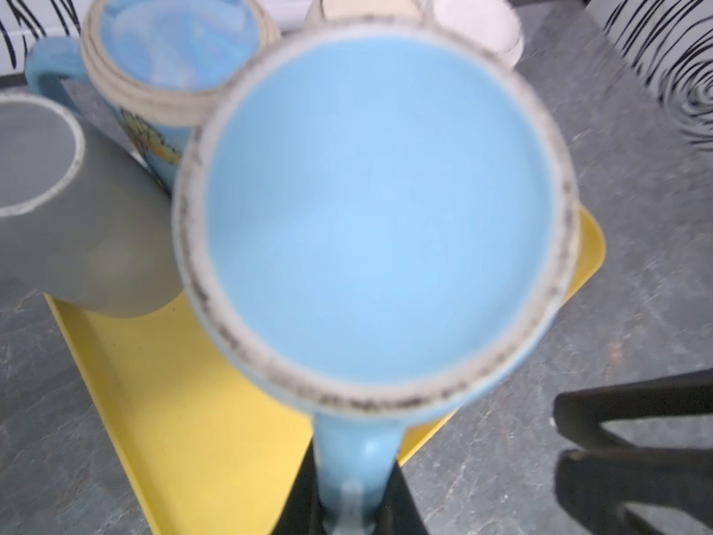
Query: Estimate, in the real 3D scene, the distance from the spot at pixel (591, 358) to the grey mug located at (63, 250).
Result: 34.8 centimetres
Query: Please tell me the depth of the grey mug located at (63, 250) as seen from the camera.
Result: 12.2 centimetres
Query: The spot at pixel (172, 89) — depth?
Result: 11.9 centimetres
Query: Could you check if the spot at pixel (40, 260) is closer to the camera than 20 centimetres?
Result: yes
